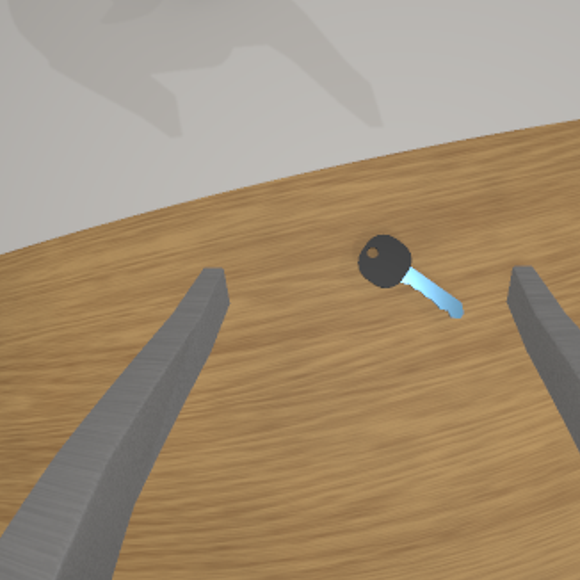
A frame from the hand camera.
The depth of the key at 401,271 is 6.6 inches.
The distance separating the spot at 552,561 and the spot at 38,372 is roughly 9.0 inches.
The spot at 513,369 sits 6.4 inches from the camera.
